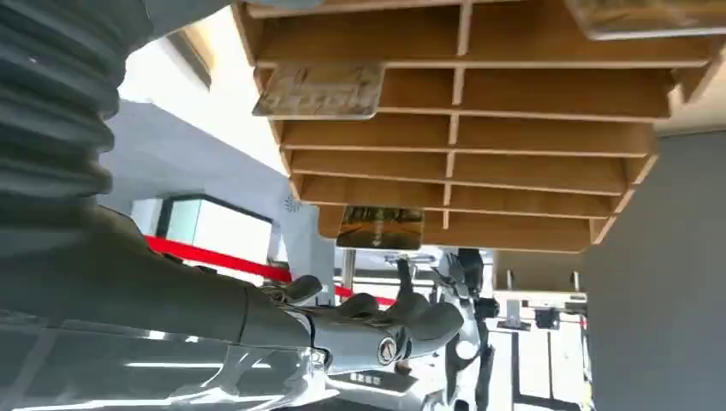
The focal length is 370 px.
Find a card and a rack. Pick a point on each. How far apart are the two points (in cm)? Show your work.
Card: pixel (382, 226), depth: about 25.0 cm
Rack: pixel (531, 128), depth: about 20.8 cm
Offset across the image: about 10.0 cm
Depth offset = 25.0 - 20.8 = 4.2 cm
Total distance = sqrt(offset across the image^2 + depth offset^2) = sqrt(10.0^2 + 4.2^2) = 10.8 cm
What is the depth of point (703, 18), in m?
0.117
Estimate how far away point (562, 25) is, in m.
0.171
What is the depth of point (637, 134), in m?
0.198
